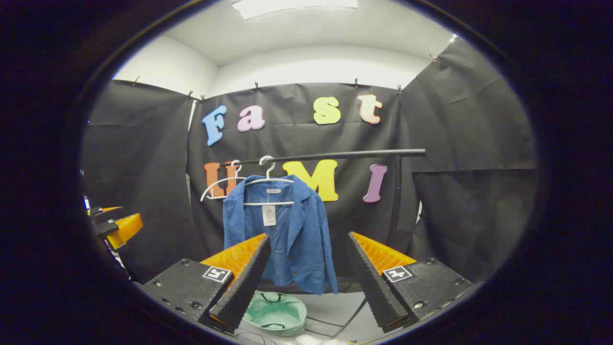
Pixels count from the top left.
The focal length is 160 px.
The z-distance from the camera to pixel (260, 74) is 1358 mm.
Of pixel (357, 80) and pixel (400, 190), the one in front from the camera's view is pixel (400, 190).
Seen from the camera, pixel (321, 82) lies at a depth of 1048 mm.
